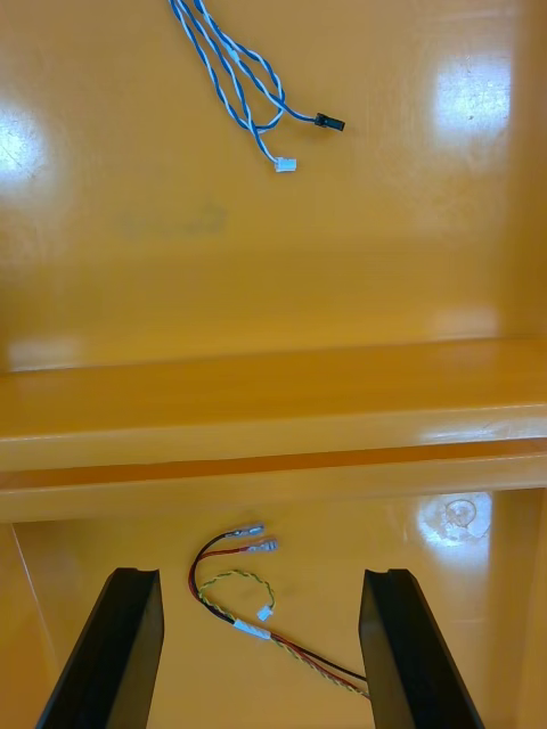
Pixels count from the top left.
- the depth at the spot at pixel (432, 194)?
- The depth is 197 millimetres.
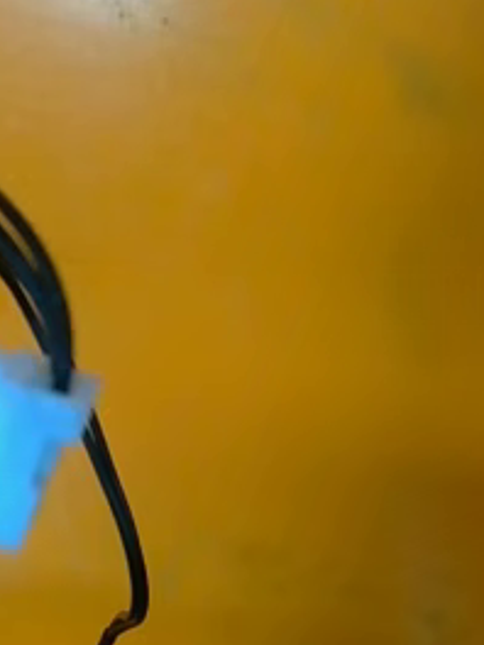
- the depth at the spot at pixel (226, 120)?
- The depth is 171 millimetres.
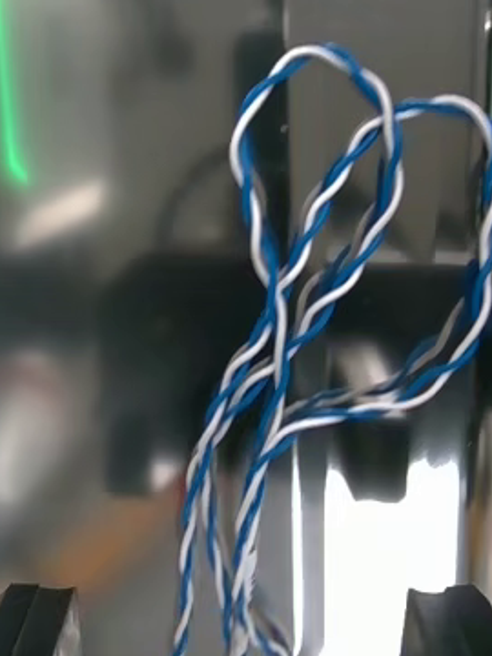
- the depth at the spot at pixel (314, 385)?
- The depth is 119 millimetres.
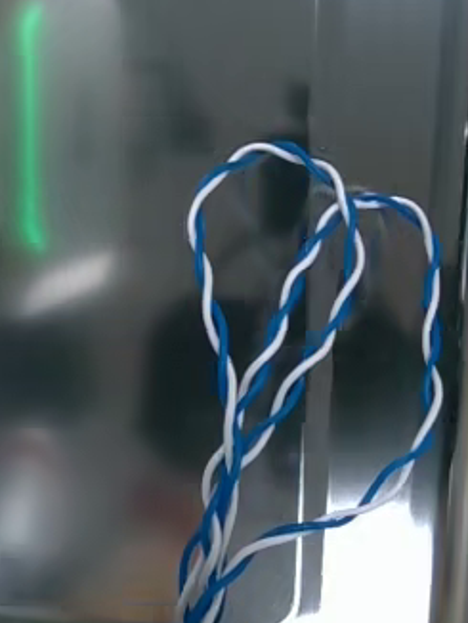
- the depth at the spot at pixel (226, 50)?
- The depth is 142 millimetres.
